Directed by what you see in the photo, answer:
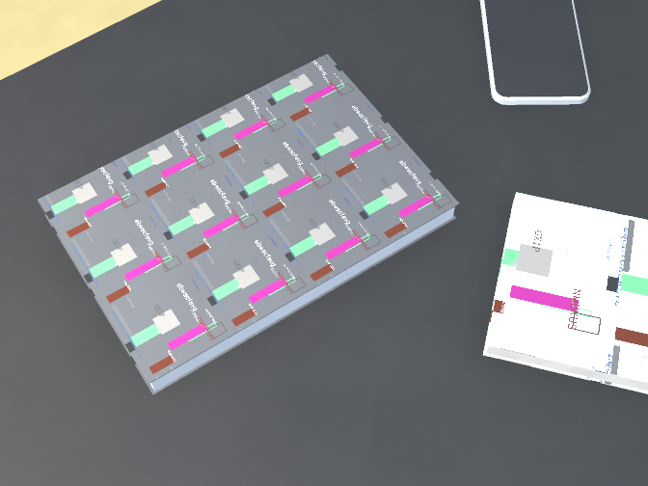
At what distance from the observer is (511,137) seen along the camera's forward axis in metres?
0.697

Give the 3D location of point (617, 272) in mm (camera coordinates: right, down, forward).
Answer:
(190, 19, 620)

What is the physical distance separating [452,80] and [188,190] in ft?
0.727

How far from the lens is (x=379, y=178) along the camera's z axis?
65.6cm

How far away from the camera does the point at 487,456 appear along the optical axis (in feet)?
1.882

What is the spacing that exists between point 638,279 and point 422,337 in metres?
0.144

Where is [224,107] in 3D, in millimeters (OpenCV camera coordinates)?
(-72, -98, 689)

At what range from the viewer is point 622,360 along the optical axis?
589 mm

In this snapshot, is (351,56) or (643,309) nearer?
(643,309)

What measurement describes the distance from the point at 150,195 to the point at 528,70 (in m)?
0.296

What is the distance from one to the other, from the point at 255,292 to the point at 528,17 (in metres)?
0.321

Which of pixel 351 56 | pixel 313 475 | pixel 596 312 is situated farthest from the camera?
pixel 351 56

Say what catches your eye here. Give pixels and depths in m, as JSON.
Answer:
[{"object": "book", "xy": [244, 218], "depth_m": 0.640}]

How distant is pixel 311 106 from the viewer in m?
0.689

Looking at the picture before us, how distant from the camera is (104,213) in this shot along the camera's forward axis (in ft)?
2.108

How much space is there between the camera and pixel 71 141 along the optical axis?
0.698 meters

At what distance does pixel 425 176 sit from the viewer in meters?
0.656
